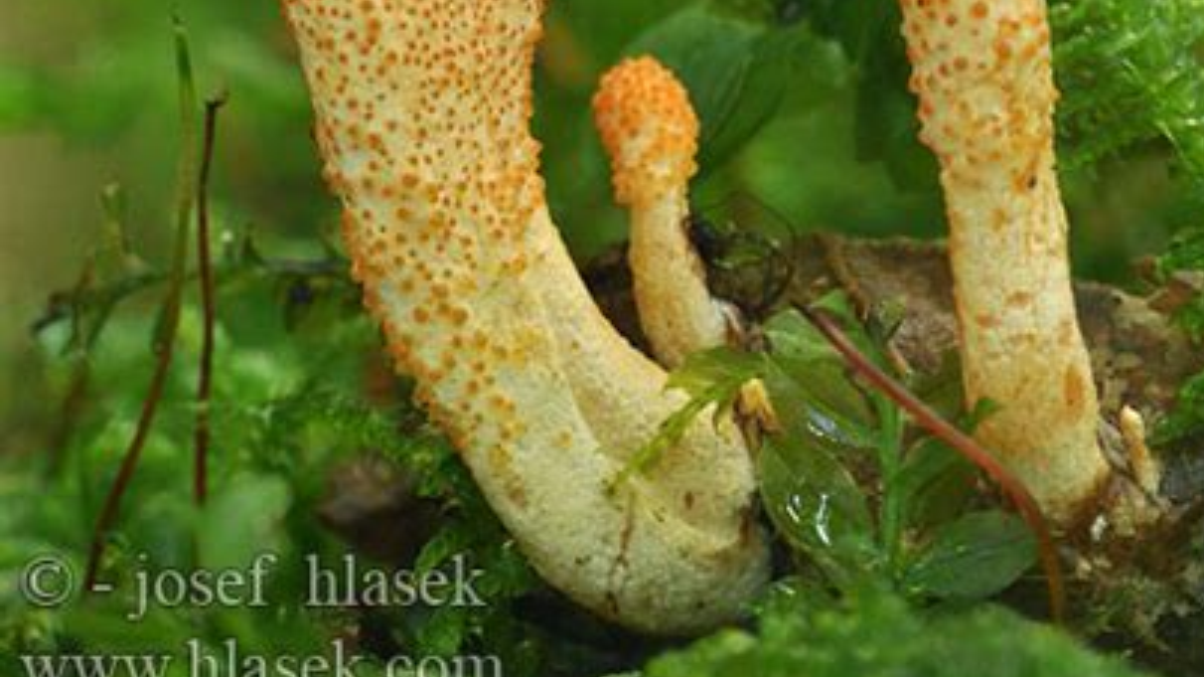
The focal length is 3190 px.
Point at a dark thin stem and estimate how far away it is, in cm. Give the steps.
Position in the image: (162, 323)
Opposite edges: (90, 586), (180, 25)
Size in pixels = √((180 - 90)² + (586 - 25)²) = 568 px
Actual size ≈ 1.9 cm
Depth = focal length · actual size / size in pixels = 3190 · 1.9 / 568 = 10.7 cm
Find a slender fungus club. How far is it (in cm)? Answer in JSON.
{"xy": [478, 201], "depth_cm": 9.8}
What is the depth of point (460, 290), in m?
0.098
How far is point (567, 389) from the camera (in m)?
0.100
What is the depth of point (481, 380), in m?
0.099
